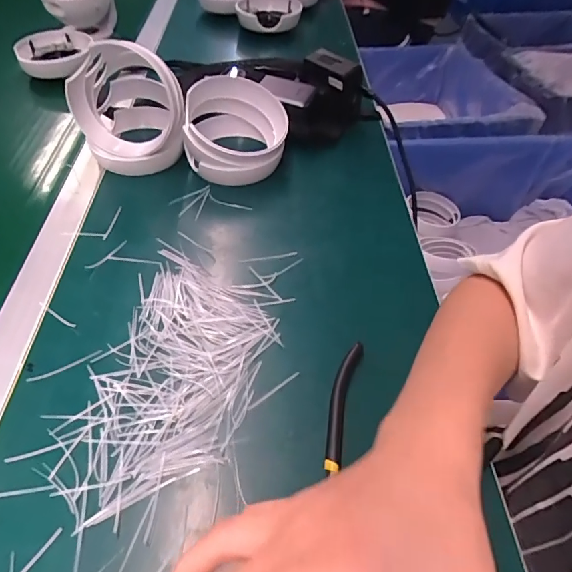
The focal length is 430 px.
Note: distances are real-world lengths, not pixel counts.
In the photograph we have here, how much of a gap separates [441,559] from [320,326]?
0.217 meters

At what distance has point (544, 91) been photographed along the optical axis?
1891 millimetres

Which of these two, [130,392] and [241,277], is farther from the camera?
[241,277]

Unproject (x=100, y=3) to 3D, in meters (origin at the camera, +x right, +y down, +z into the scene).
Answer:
(-0.322, -0.490, 0.714)

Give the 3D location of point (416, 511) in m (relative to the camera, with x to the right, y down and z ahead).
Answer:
(0.050, 0.088, 0.176)

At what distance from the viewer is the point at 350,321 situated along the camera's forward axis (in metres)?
0.375

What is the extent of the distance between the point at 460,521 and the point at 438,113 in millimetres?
1439

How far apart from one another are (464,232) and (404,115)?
21.45 inches

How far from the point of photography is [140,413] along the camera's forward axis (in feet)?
1.016

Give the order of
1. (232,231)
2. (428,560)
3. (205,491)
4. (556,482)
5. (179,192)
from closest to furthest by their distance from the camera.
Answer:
(428,560), (556,482), (205,491), (232,231), (179,192)

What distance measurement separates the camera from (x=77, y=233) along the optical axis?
1.398ft

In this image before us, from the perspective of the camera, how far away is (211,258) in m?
0.415

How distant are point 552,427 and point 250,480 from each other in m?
0.192

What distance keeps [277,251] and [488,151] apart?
0.687 meters

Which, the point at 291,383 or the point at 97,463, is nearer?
the point at 97,463

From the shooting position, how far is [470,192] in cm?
95.8

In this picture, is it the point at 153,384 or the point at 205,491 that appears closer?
the point at 205,491

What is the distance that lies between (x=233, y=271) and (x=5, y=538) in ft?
0.835

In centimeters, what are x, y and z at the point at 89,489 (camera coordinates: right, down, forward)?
(-12.8, 13.2, 27.6)

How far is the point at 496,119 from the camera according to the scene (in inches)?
37.81

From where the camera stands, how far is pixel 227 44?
0.829 meters

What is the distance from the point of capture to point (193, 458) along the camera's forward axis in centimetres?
29.6

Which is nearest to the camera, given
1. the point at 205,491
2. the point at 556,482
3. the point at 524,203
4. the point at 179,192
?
the point at 556,482
